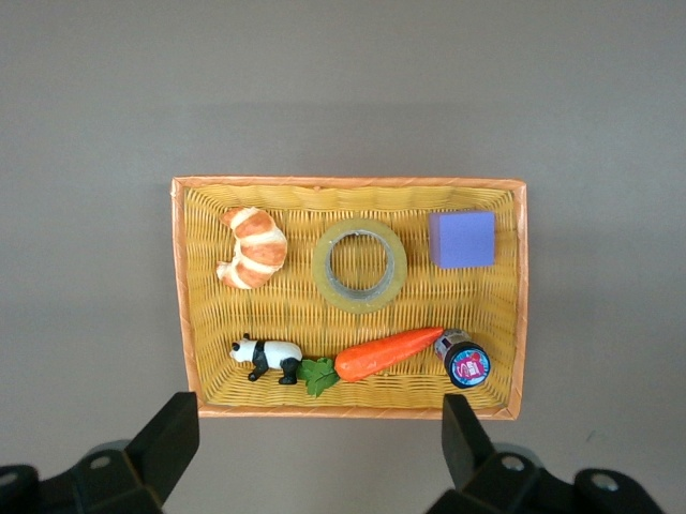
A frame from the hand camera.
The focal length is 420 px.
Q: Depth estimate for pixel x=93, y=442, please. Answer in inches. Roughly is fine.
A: Maybe 22 in.
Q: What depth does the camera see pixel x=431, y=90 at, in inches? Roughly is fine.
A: It's roughly 20 in from the lens.
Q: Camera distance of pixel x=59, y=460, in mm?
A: About 575 mm.
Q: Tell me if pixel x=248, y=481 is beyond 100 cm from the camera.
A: No.
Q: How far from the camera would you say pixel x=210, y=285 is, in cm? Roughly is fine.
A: It's about 52 cm away.
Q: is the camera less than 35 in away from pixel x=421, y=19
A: Yes.
